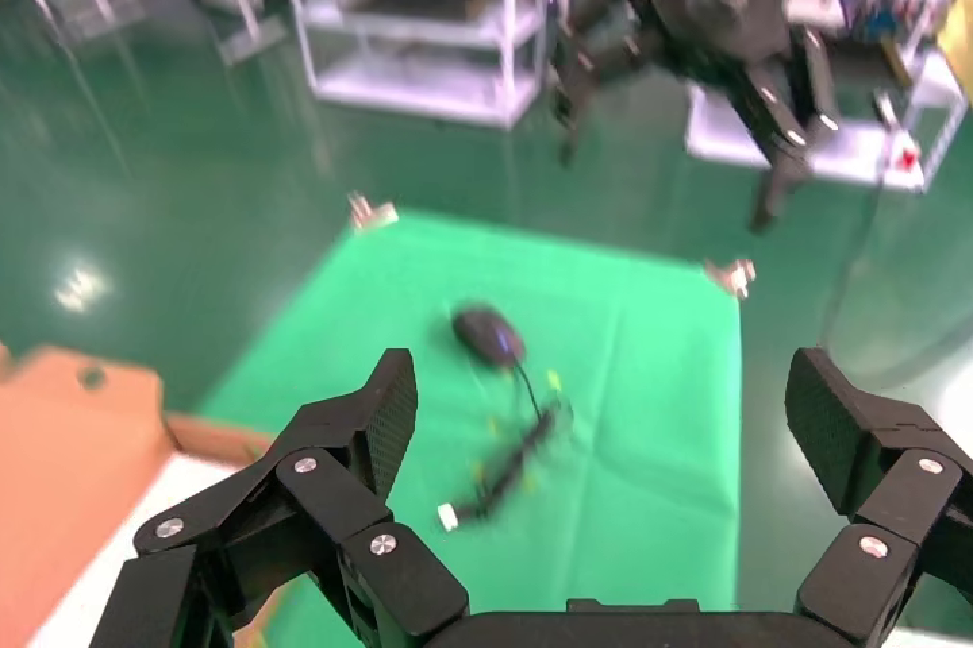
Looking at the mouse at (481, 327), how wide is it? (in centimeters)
5.3 centimeters
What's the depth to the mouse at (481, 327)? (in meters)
0.661 meters
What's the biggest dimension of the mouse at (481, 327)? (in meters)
0.092 meters
